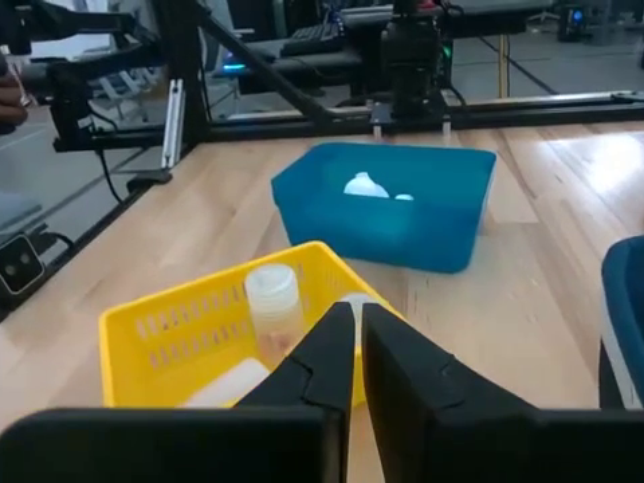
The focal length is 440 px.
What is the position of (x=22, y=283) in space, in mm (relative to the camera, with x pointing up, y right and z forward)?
(-37, -265, 382)

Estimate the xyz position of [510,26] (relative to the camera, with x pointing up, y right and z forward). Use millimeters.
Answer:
(493, 432, 991)

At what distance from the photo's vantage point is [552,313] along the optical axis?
311mm

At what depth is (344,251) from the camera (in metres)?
0.391

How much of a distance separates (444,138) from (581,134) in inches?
7.46

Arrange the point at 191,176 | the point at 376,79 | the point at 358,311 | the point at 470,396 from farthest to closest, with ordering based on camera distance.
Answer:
the point at 376,79
the point at 191,176
the point at 358,311
the point at 470,396

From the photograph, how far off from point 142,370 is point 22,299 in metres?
0.187

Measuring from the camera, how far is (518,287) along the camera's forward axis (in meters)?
0.338

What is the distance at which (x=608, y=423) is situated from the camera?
3.5 cm

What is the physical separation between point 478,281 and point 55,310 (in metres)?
0.356

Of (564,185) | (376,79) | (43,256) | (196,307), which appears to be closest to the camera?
(196,307)

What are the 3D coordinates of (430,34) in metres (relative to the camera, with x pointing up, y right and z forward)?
(0.297, 0.155, 0.623)

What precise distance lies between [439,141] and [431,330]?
41.0cm

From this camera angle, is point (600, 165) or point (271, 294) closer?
point (271, 294)

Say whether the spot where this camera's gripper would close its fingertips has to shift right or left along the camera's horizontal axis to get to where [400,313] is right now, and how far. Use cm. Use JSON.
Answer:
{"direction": "right", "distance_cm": 4.8}

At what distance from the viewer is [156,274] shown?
15.94 inches

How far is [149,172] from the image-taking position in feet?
2.037

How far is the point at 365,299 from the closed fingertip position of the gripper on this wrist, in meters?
0.143

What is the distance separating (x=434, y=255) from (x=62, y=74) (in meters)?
0.713

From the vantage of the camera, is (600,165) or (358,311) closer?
(358,311)

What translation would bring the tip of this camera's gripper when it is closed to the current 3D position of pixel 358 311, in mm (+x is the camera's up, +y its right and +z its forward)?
(-20, 10, 136)

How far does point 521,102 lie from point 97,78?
755 mm

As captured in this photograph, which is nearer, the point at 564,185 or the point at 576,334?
the point at 576,334

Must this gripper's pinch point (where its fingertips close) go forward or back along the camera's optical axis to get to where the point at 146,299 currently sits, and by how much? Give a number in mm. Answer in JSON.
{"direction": "forward", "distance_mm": 163}

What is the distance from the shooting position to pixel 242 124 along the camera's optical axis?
781mm

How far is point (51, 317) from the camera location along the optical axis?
1.189 ft

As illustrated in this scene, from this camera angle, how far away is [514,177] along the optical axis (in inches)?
20.25
